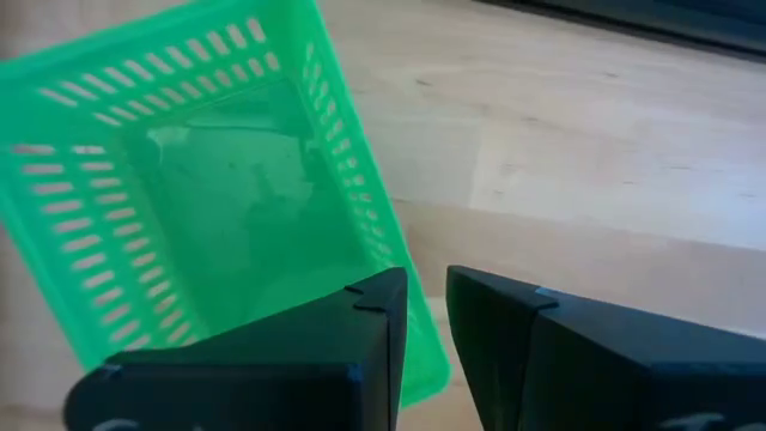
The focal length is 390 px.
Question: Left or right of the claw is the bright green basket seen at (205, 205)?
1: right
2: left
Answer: 2

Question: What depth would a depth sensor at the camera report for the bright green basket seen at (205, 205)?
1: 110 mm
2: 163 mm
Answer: 2

